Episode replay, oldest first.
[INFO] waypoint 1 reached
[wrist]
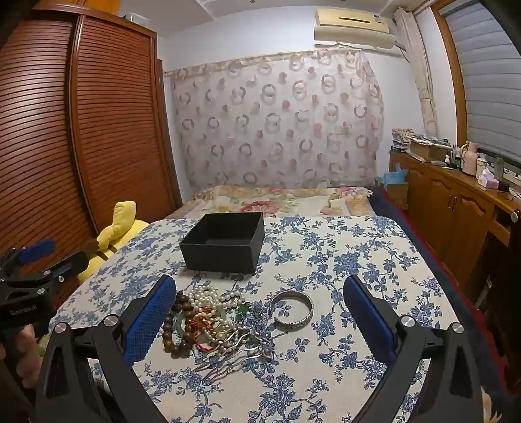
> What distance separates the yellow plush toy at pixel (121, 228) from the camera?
Approx. 2.1 ft.
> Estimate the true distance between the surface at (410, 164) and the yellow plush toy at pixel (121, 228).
Approx. 7.0 ft.
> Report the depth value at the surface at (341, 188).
Approx. 4.8 ft.
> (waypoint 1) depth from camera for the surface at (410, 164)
Approx. 4.9 ft.
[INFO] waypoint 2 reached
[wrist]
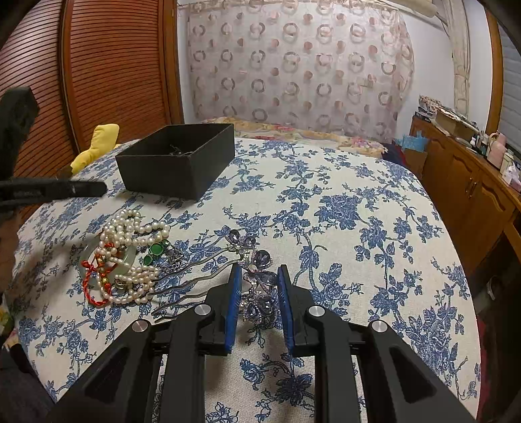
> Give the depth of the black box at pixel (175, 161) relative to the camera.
Approx. 0.7 ft.
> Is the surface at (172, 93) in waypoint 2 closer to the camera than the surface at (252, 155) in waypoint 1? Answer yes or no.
Yes.
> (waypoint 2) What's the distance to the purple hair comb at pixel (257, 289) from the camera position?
Approx. 0.4 ft.
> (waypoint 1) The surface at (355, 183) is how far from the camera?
Approx. 6.9 ft.
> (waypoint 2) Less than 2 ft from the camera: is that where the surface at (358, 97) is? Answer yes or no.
No.
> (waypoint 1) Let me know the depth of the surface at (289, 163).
Approx. 7.2 ft.
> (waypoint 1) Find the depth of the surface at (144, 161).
Approx. 3.7 ft.
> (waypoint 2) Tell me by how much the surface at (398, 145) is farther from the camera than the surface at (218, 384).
Approx. 4.5 ft.
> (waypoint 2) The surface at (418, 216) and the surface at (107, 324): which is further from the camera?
The surface at (418, 216).
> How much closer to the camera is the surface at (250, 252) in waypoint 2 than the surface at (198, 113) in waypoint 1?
6.4 ft.
